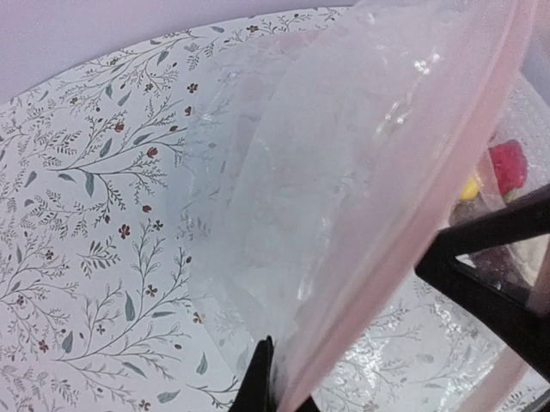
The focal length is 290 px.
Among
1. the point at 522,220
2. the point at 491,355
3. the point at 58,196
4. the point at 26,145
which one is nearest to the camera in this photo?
the point at 522,220

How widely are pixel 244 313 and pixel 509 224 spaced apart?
0.27 meters

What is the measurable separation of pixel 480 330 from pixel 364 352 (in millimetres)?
158

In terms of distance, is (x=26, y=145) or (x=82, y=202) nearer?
(x=82, y=202)

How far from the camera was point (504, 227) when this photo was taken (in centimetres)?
7.3

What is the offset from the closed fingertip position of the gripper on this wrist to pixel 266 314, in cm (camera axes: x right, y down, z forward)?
(-0.6, 6.3, 19.3)

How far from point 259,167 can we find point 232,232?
8.0 centimetres

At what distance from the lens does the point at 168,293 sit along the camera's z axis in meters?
0.30

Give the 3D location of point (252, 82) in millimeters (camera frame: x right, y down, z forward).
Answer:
(-28, -162, 374)

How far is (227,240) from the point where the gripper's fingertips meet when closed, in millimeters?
226

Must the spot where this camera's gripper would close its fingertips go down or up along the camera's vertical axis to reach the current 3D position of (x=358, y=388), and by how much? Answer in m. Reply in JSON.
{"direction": "down", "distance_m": 0.150}

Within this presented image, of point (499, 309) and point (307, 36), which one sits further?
point (307, 36)

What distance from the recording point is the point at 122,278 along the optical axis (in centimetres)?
30.3

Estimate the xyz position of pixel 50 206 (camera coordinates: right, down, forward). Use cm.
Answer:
(-31.3, 0.5, 33.1)

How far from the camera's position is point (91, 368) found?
27.0 cm

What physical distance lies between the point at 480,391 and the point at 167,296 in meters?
0.41

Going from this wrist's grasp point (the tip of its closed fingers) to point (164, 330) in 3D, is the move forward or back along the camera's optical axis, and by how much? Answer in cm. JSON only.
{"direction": "forward", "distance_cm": 19.3}

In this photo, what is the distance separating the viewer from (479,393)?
0.830ft

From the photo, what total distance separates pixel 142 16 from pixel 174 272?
0.40 meters

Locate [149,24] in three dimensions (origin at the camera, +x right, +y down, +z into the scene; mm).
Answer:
(-205, -296, 396)

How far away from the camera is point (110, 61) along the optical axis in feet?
1.32

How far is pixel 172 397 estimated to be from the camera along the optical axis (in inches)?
10.35

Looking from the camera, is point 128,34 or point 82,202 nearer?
point 82,202

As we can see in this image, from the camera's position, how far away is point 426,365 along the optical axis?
10.52 inches

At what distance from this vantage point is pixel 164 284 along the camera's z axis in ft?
0.99

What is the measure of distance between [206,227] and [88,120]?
0.26 meters

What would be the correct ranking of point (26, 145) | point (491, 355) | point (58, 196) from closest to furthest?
point (491, 355), point (58, 196), point (26, 145)
